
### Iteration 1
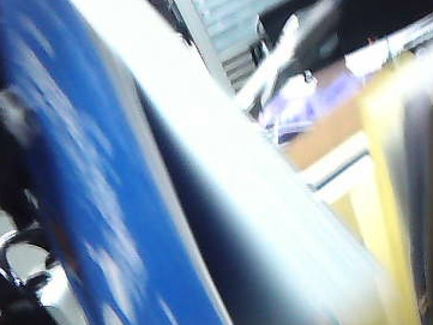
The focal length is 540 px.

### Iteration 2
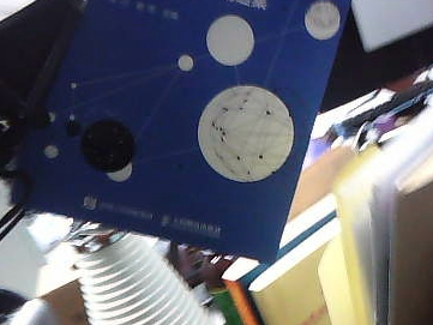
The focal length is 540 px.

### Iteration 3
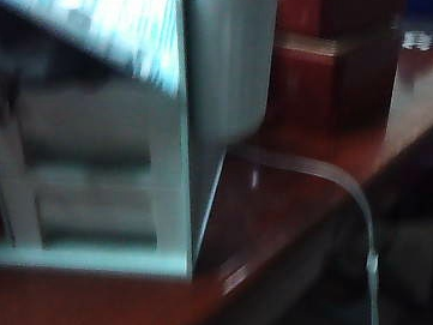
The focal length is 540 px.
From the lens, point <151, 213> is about 347 millimetres away.
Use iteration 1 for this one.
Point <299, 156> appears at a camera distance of 446 millimetres.
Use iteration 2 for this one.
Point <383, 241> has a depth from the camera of 233 millimetres.
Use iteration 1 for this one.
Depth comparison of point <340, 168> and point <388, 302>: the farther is point <340, 168>.
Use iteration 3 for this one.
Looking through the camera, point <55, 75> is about 293 millimetres away.
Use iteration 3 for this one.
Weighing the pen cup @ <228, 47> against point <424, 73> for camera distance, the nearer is the pen cup @ <228, 47>.
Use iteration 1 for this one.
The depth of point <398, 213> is 242 millimetres.
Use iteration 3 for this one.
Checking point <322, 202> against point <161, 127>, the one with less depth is point <161, 127>.
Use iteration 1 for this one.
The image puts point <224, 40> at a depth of 2917 millimetres.
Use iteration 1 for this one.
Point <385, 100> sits 217 millimetres from the camera.
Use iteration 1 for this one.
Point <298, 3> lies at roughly 2605 millimetres from the camera.
